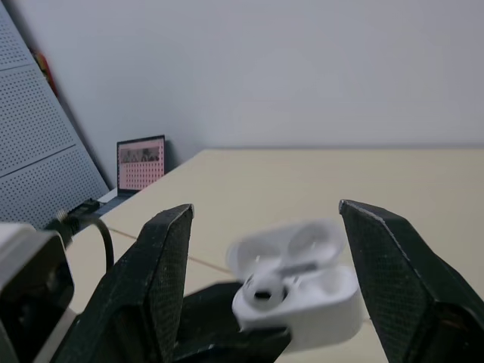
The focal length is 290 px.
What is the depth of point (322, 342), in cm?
11.6
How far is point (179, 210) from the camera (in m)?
0.10
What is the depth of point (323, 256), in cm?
12.2
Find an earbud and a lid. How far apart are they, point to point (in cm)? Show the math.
Earbud: pixel (265, 291), depth ≈ 11.9 cm
Lid: pixel (295, 249), depth ≈ 12.4 cm
Gap across the image ≈ 2.1 cm
Depth gap = 12.4 − 11.9 = 0.5 cm
Straight-line distance = √(gap across the image² + depth gap²) = √(2.1² + 0.5²) = 2.2 cm
